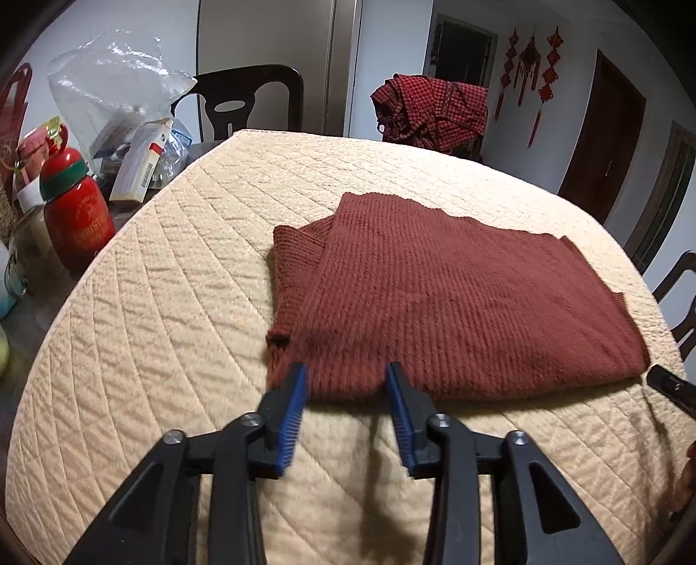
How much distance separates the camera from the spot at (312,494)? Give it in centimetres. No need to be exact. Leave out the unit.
10
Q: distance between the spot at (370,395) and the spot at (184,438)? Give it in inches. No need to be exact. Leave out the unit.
4
